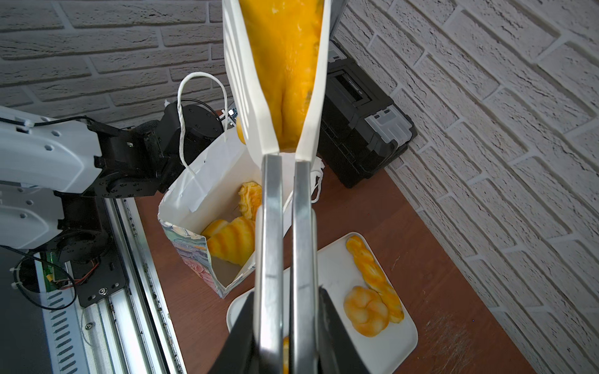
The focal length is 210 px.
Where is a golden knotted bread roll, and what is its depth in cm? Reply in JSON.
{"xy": [367, 312], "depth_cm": 45.4}
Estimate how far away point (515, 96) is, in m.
0.419
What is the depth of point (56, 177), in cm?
21.6
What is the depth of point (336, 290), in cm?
49.4
